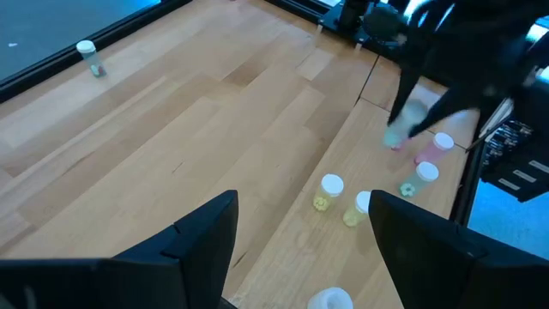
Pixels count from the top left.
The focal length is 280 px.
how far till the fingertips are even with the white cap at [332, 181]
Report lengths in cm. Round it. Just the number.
21
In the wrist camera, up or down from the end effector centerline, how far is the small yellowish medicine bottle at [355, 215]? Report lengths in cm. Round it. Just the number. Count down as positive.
13
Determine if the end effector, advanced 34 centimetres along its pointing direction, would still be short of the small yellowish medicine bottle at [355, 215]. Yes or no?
no
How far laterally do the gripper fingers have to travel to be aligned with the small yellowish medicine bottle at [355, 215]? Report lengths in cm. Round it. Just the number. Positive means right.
9
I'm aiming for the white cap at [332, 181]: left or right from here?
right
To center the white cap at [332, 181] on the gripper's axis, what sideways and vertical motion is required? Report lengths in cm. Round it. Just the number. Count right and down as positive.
6, 9
